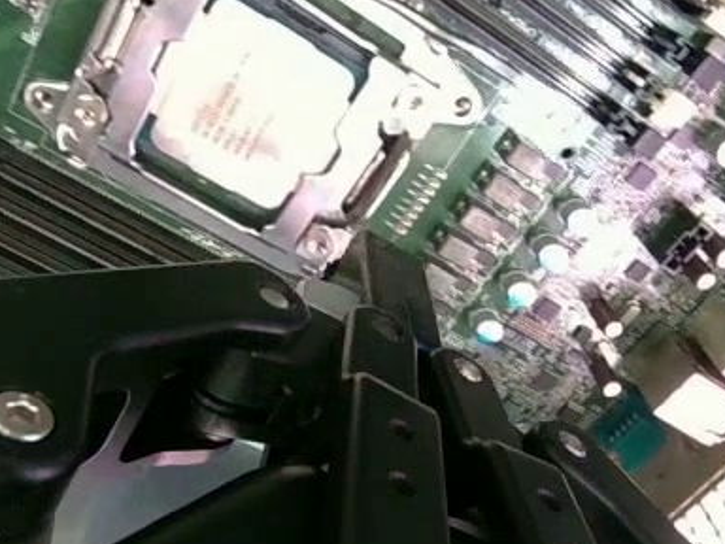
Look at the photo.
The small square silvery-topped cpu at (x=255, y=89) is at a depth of 18.9 cm.
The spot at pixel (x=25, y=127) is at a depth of 19.9 cm.
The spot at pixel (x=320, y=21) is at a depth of 18.6 cm.
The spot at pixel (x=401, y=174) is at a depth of 20.9 cm.
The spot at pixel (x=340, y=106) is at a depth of 19.3 cm.
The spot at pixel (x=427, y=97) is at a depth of 19.5 cm.
